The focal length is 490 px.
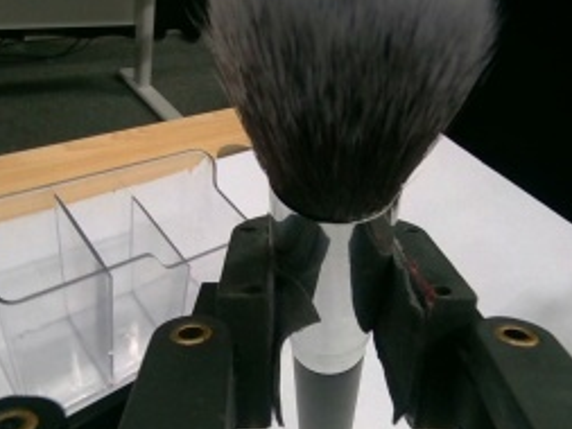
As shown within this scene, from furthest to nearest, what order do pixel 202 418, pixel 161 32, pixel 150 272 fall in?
pixel 161 32, pixel 150 272, pixel 202 418

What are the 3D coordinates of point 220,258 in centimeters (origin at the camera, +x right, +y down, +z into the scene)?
(-3.4, 2.3, 25.1)

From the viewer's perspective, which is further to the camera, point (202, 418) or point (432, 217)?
point (432, 217)

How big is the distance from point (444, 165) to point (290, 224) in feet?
1.633

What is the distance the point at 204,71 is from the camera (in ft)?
6.899

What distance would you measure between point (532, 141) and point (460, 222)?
42.2 centimetres

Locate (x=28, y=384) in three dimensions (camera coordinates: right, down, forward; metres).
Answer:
(-0.118, 0.078, 0.217)

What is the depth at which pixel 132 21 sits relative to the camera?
1670 mm

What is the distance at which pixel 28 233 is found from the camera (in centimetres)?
22.8

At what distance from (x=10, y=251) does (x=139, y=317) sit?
66 mm

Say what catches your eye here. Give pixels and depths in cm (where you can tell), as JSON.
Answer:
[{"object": "organiser", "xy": [84, 274]}, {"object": "brush", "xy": [328, 303], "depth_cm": 8.6}]

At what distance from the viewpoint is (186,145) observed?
1.616 ft

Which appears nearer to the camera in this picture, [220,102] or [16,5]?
[16,5]

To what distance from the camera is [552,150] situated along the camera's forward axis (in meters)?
0.773

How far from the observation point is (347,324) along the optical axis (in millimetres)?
90

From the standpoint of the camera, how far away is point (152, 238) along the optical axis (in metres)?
0.262

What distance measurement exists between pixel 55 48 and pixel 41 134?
1.984ft

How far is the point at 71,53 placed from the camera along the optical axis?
6.348 ft
